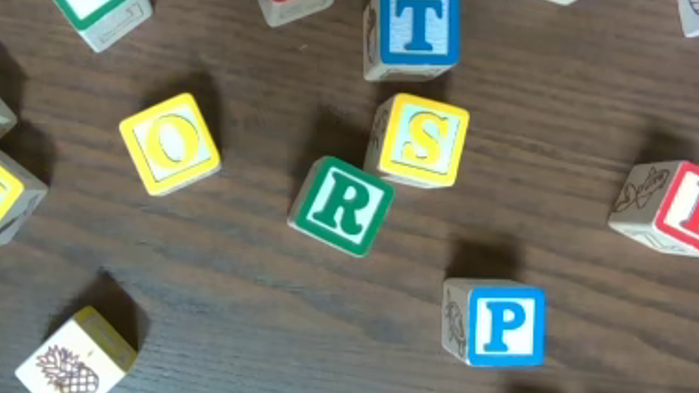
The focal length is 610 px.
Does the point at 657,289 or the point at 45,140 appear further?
the point at 657,289

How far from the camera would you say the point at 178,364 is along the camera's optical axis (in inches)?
9.63

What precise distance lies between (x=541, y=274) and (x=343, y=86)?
0.118 metres

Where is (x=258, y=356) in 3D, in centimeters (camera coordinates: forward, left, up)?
(25.1, 3.9, -6.8)

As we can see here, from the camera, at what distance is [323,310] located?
257 millimetres

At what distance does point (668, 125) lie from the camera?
0.944 feet

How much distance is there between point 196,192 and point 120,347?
70mm

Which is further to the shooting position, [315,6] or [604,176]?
[604,176]

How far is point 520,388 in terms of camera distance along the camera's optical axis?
10.75 inches

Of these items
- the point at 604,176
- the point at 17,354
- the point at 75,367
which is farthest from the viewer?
the point at 604,176

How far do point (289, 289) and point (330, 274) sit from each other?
19 millimetres

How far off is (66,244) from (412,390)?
0.160m

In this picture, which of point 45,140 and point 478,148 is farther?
point 478,148

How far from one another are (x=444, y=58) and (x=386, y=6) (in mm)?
29

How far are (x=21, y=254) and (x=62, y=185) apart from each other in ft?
0.109

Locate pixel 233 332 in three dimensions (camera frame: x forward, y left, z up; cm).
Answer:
(24.9, 4.9, -5.7)

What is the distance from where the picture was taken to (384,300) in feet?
0.860

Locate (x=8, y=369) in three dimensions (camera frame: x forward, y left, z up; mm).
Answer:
(231, 142, -72)

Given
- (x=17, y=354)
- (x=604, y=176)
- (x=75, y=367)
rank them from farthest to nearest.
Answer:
(x=604, y=176) > (x=17, y=354) > (x=75, y=367)

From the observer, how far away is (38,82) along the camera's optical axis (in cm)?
23.6

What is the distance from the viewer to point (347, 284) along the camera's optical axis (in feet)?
0.850

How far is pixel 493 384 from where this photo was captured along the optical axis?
271 millimetres

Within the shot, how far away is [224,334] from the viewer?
249mm
